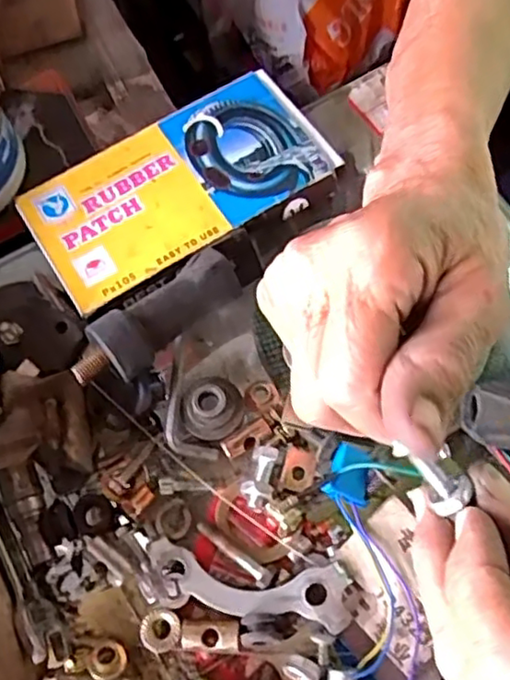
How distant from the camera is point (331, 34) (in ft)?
3.270

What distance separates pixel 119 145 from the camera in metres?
0.314

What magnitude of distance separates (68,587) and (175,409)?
8.4cm

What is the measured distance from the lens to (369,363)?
0.183m

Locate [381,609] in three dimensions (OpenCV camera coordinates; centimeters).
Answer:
(4.8, 10.3, 24.7)

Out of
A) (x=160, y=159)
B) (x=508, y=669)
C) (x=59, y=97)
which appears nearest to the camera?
(x=508, y=669)

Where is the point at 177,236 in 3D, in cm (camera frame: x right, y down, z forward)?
(-3.6, -4.7, 29.5)

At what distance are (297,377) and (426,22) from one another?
0.205 metres

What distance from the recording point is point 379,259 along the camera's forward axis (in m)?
0.184

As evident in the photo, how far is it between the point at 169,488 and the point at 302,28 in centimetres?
89.6

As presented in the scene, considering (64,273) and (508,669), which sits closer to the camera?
(508,669)

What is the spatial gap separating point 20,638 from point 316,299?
163mm

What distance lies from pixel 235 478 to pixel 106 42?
0.398m

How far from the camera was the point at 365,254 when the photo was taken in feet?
0.611

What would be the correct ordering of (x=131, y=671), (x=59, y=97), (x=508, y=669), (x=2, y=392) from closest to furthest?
(x=508, y=669), (x=131, y=671), (x=2, y=392), (x=59, y=97)

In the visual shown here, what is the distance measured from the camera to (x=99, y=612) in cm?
25.8

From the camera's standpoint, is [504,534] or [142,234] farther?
[142,234]

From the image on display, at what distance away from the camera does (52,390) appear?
0.274 meters

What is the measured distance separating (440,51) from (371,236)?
0.514 ft

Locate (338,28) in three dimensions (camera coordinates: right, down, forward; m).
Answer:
(0.126, -0.475, 0.991)

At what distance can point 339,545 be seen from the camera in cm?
25.6

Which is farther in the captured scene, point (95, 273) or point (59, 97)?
point (59, 97)

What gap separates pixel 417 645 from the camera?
24.2 centimetres
